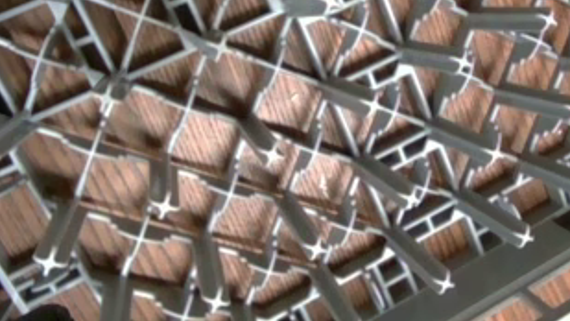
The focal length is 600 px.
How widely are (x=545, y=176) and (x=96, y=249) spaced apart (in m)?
0.280

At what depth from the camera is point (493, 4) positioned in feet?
1.210

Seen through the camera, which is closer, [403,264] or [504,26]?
[504,26]

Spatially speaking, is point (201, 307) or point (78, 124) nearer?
point (78, 124)

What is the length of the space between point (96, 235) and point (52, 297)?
4.1cm

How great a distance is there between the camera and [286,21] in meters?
0.343

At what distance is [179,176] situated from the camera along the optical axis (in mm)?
357

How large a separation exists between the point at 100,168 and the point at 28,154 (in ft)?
0.120

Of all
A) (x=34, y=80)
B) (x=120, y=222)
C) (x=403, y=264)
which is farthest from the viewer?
(x=403, y=264)

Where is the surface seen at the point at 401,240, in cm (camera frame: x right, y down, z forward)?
(7.2, 4.9, 36.5)

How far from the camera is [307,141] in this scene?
36.6 centimetres

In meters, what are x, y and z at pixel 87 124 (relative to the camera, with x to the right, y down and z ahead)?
(-0.105, -0.020, 0.341)

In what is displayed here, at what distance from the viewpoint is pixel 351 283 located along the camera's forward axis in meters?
0.391

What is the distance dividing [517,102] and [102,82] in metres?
0.251

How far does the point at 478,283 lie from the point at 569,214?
0.089 meters

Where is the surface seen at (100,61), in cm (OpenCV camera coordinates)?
(-9.7, -5.3, 33.2)

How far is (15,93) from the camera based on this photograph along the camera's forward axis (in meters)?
0.329

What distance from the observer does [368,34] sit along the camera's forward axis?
352 mm

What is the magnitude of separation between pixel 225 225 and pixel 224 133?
0.185 feet

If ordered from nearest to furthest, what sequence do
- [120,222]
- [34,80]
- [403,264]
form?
[34,80], [120,222], [403,264]

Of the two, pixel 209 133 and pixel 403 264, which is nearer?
pixel 209 133

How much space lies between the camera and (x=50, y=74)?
330 millimetres

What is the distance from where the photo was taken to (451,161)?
38.2 centimetres
